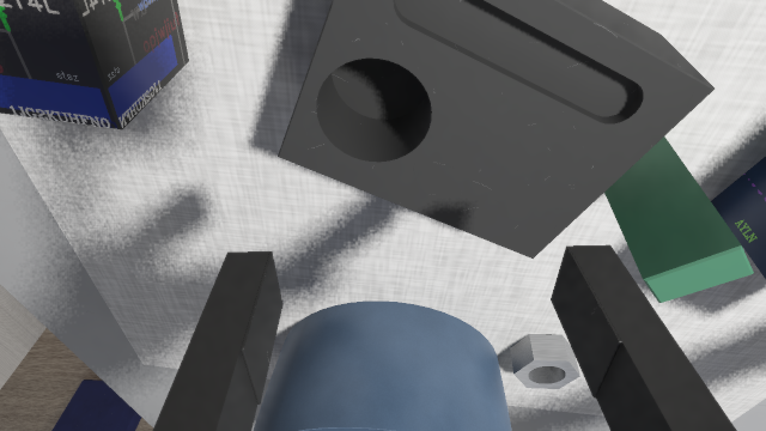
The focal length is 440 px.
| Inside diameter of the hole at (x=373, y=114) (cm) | 4.0 |
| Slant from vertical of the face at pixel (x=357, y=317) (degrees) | 4 |
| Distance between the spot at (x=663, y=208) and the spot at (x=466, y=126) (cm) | 8.5 |
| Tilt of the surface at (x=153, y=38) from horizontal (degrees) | 90 |
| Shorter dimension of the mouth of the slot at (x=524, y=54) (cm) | 1.6 |
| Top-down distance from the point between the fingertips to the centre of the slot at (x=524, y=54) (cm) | 5.0 |
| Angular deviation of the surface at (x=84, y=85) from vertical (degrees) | 90 |
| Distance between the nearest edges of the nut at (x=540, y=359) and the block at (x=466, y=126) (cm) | 12.9 |
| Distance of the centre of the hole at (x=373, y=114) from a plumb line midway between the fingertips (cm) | 2.5 |
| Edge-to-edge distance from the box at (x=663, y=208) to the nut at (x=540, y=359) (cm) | 13.3 |
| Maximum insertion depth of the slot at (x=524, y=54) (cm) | 0.5 |
